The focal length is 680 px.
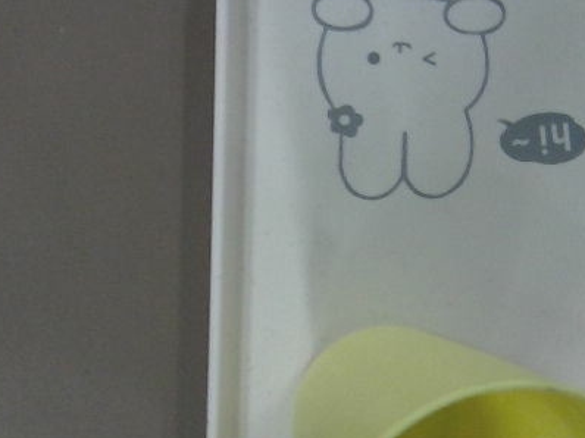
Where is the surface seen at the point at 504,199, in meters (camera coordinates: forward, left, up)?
(0.220, -0.066, 0.006)

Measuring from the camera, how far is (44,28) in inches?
7.62

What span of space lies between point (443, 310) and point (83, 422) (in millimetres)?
116

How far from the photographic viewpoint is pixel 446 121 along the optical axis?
214 millimetres

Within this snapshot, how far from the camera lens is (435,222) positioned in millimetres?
217

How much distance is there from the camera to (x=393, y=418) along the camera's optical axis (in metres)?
0.167

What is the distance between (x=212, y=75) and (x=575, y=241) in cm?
12.6

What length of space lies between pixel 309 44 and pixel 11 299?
11.7 centimetres

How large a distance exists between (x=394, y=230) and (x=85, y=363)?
0.336 feet

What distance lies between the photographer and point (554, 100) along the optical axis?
0.220 m

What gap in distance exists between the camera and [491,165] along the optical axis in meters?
0.218

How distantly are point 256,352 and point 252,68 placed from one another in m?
0.086

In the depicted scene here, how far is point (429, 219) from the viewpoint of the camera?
0.217 m

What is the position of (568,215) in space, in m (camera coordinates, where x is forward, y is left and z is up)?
(0.224, -0.087, 0.001)

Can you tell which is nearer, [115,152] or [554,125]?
[115,152]

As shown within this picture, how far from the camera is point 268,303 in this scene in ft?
0.687

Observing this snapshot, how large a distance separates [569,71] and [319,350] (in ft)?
0.385

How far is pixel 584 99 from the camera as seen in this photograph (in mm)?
221

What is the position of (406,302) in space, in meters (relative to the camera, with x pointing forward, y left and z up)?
(0.218, -0.035, -0.026)
